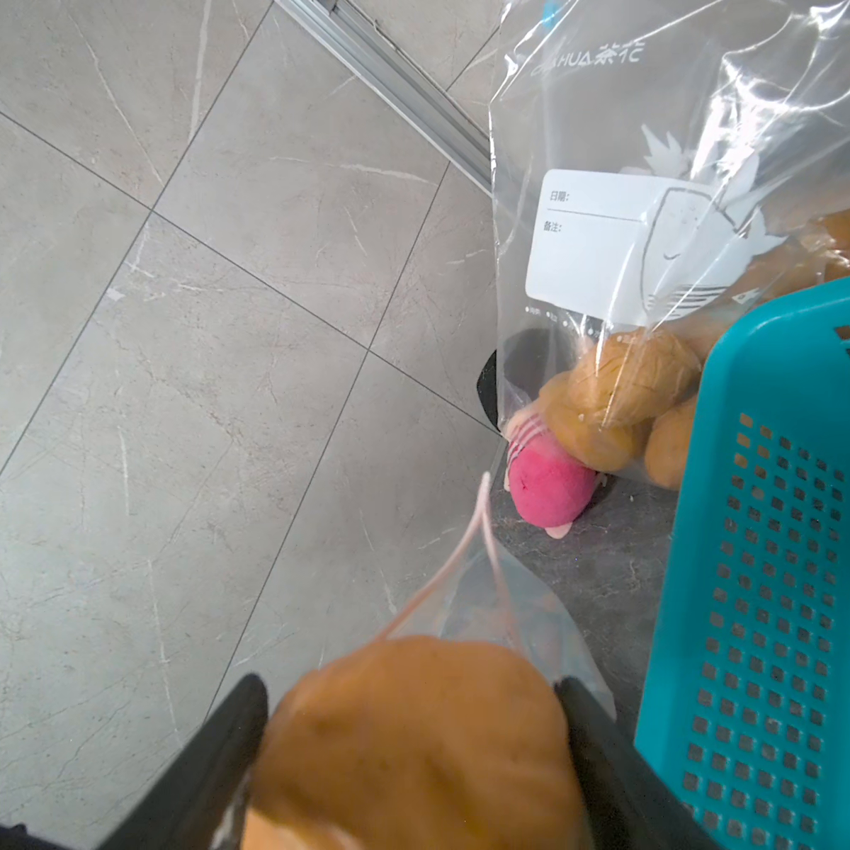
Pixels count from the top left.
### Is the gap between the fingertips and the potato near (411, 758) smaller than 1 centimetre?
No.

